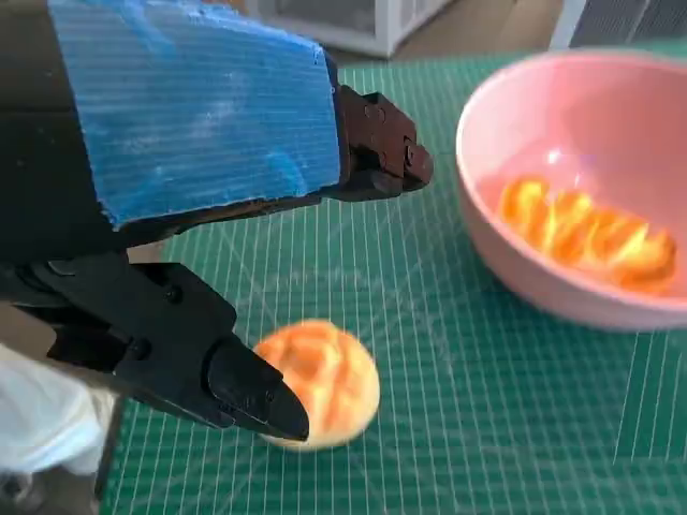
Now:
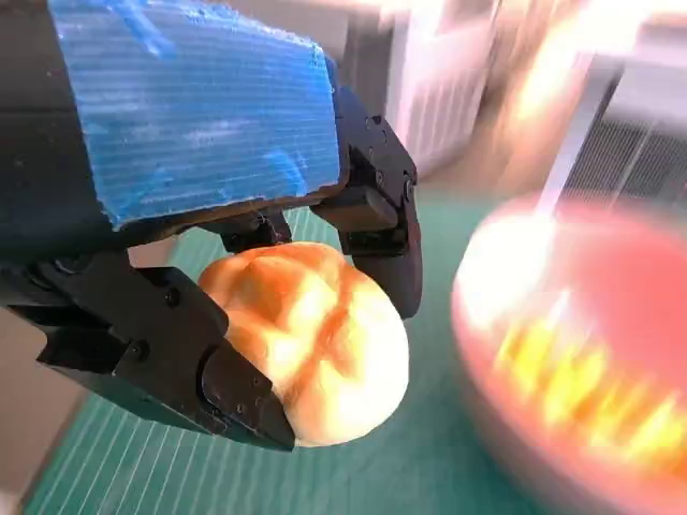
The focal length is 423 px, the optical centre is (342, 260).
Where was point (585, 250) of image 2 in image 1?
[602, 72]
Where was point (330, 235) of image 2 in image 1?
hidden
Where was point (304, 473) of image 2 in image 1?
[353, 306]
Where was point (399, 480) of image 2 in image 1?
[433, 302]
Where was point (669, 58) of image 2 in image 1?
out of view
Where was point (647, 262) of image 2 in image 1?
[667, 75]
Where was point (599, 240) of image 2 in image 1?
[617, 59]
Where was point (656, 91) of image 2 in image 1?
out of view
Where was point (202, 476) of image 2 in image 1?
[271, 318]
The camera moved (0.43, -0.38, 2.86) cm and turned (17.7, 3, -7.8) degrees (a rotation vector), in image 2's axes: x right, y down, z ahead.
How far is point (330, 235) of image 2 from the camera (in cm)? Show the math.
In image 1: hidden, so can't triangulate
Depth: about 42.3 cm
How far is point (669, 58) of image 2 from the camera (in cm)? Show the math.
In image 1: out of view, so can't triangulate
Depth: about 80.5 cm
